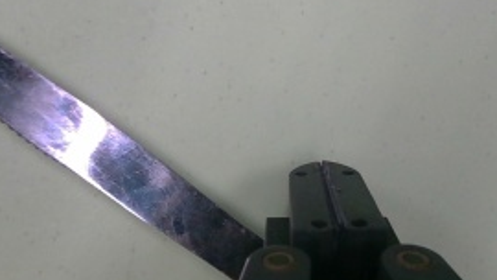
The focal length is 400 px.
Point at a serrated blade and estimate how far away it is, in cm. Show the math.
Pixel: (83, 140)
Opposite edges: (53, 156), (87, 106)
Size in pixels = √((87 - 53)² + (156 - 106)²) = 60 px
True size ≈ 1.6 cm
Depth = focal length · true size / size in pixels = 400 · 1.6 / 60 = 10.7 cm
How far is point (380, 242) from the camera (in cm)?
7.6
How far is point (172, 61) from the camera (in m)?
0.111
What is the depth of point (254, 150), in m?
0.114
